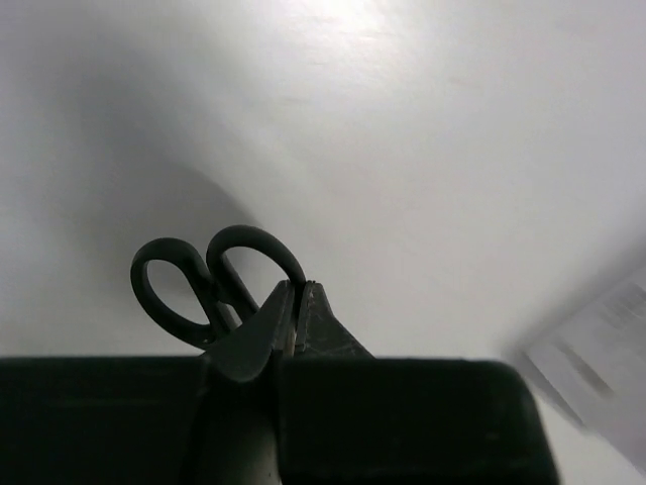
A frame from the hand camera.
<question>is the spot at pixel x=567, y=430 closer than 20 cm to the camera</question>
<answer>No.</answer>
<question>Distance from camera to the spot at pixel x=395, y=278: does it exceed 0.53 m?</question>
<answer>No.</answer>
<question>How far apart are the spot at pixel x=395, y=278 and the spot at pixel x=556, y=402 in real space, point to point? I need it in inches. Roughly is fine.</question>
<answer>Approx. 9 in.</answer>
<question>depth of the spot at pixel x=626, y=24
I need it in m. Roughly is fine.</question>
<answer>Approx. 0.19 m.</answer>
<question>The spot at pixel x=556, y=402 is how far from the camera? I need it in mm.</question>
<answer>Approx. 353 mm.</answer>
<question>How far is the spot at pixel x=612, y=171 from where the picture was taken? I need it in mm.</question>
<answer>Approx. 231 mm.</answer>
